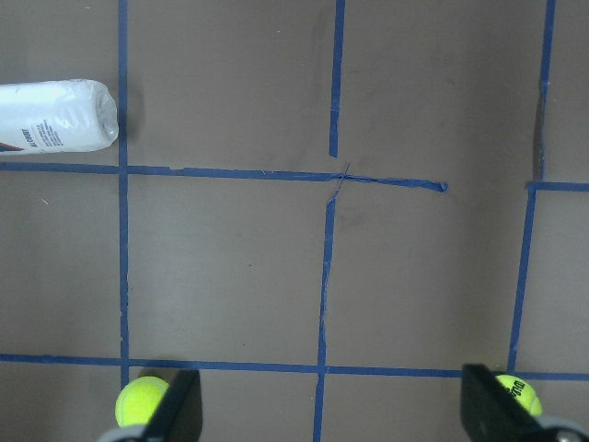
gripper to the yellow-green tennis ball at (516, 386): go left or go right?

Right, no doubt.

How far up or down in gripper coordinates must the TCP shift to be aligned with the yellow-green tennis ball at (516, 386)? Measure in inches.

Move 6.7 in down.

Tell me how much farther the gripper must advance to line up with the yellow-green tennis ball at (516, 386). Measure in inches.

Looks like 12.9 in.

